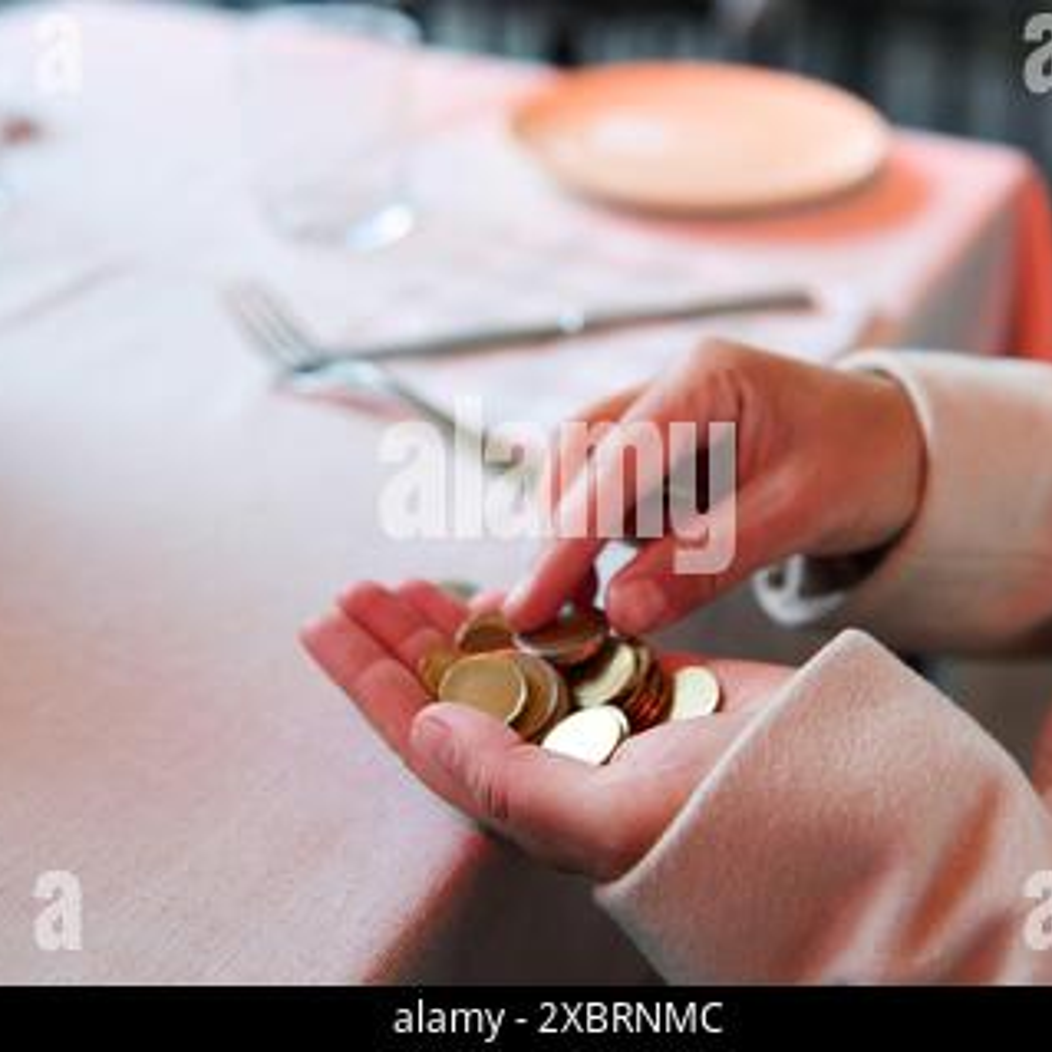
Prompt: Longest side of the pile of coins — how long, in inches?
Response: 3.4 inches

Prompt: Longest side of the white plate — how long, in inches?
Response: 6.7 inches

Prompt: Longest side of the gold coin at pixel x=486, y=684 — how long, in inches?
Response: 0.9 inches

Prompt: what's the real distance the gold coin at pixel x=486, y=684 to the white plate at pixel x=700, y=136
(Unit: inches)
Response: 16.9 inches

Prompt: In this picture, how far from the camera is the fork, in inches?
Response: 30.2 inches

